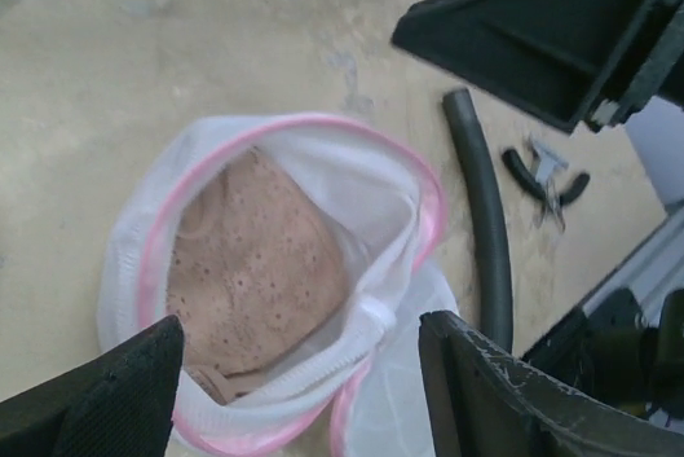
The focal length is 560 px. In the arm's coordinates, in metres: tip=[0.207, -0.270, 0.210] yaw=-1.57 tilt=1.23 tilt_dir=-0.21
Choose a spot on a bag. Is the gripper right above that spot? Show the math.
Bag: at (321, 376)
Going straight down, the gripper lands at: (145, 376)
Gap right in the image ≈ 0.059 m
Gap up in the image ≈ -0.003 m
Image right, in the arm's axes = (cos(yaw), sin(yaw)) = (cos(-1.57), sin(-1.57)) = (0.001, -1.000)
Image up, in the arm's axes = (-sin(yaw), cos(yaw)) = (1.000, 0.001)
Move = gap right · image right + gap up · image up = 0.059 · (0.001, -1.000) + (-0.003) · (1.000, 0.001) = (-0.003, -0.059) m
Goal = tip + move = (0.207, -0.270) + (-0.003, -0.059) = (0.204, -0.329) m
Distance to move = √((-0.003)² + (-0.059)²) = 0.059 m
Lined up (within 0.02 m)? 0.059 ≥ 0.02, so no
